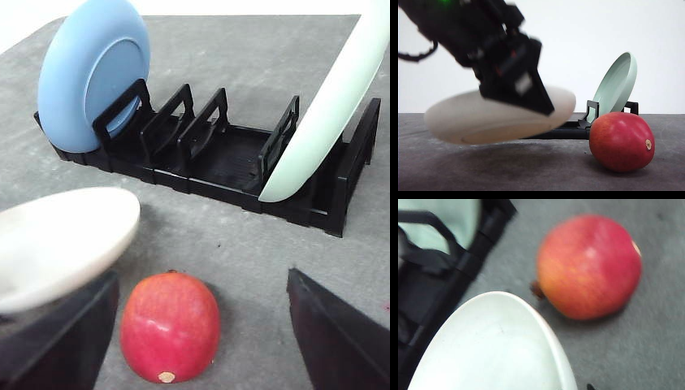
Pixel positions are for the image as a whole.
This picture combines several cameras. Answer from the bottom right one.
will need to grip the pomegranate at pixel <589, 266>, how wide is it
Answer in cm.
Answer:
7.7 cm
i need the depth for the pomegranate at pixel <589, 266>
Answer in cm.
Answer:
Looks like 17.7 cm.
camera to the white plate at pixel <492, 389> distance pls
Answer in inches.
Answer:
Around 7.8 in.
